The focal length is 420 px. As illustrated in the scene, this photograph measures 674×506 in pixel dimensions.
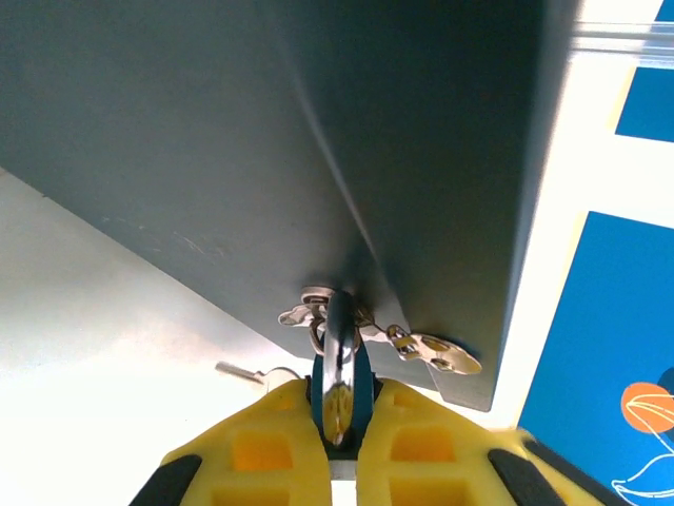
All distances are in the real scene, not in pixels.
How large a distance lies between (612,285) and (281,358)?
53.1cm

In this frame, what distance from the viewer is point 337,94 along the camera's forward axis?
0.04 meters

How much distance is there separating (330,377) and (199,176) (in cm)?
3.9

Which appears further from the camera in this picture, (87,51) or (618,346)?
(618,346)

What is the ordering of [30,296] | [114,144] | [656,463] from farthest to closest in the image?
1. [656,463]
2. [30,296]
3. [114,144]

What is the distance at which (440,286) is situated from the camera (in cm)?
7.0

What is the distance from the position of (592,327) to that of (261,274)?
1.953 feet

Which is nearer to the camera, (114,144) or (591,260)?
(114,144)

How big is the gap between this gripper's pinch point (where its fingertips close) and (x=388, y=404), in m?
0.02

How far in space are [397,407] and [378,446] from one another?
0.01 metres

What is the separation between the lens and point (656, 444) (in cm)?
51.5

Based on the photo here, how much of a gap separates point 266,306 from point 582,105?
64.2 centimetres

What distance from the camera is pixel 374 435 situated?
0.222 feet

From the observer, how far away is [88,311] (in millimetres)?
104

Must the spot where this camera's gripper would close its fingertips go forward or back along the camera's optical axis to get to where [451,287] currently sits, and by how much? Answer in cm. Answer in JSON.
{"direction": "back", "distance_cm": 2.4}

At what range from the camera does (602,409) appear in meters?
0.54

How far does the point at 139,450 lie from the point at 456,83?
145mm

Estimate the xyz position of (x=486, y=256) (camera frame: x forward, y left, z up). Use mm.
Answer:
(58, -21, -1)

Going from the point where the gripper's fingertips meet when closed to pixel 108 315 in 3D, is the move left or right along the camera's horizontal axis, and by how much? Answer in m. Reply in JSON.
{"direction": "left", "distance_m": 0.062}

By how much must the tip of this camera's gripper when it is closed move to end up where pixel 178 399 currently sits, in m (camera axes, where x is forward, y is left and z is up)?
(0.048, 0.057, -0.016)

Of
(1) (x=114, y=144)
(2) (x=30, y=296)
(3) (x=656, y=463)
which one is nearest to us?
(1) (x=114, y=144)

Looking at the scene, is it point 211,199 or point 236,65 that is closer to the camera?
point 236,65

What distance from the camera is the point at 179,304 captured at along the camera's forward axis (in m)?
0.13

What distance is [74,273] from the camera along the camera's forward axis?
0.10 meters

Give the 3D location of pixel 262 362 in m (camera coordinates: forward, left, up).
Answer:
(0.183, 0.033, -0.049)

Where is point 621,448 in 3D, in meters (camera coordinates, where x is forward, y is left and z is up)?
(0.528, -0.366, -0.255)

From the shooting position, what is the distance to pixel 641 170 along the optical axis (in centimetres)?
55.2
